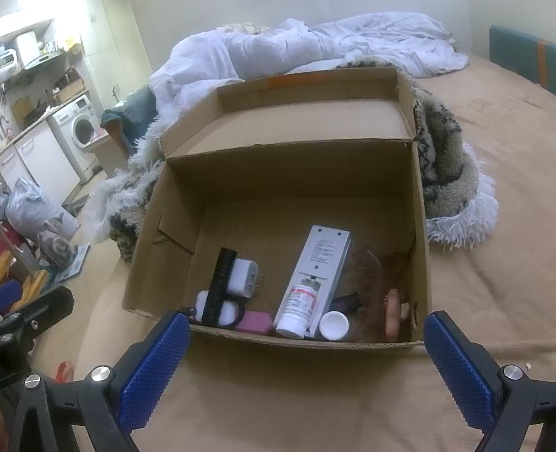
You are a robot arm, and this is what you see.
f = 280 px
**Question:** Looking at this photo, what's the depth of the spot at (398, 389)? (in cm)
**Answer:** 20

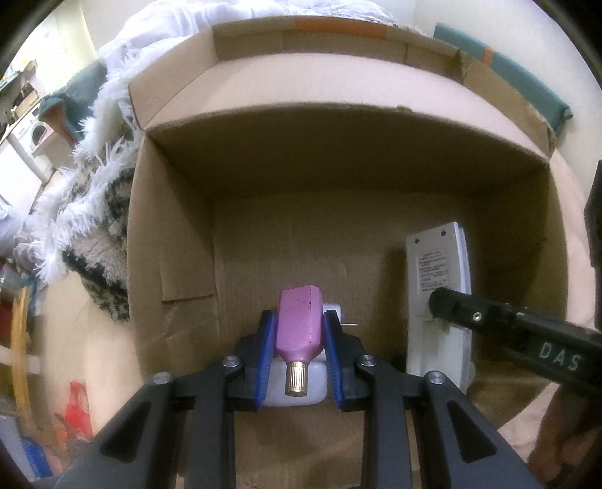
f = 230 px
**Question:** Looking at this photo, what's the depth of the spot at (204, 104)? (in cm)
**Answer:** 9

